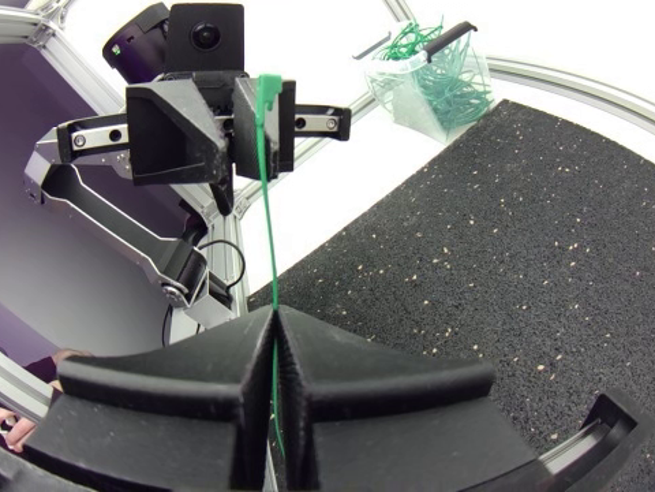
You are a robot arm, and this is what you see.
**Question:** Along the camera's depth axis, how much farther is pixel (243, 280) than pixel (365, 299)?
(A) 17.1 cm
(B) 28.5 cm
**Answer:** (A)

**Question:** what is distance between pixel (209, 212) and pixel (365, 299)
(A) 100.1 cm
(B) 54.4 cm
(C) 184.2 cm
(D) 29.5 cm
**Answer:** (B)

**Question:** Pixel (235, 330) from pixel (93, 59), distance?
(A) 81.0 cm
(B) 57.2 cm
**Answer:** (A)

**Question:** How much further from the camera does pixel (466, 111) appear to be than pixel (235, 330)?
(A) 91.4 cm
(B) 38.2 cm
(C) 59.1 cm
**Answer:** (B)

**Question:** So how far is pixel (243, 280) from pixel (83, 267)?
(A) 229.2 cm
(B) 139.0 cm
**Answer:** (B)

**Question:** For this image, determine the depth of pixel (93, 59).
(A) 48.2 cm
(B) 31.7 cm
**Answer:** (A)

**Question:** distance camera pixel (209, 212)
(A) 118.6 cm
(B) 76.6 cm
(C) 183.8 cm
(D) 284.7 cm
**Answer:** (B)

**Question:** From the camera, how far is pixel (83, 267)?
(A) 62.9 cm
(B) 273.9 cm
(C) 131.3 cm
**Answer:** (C)

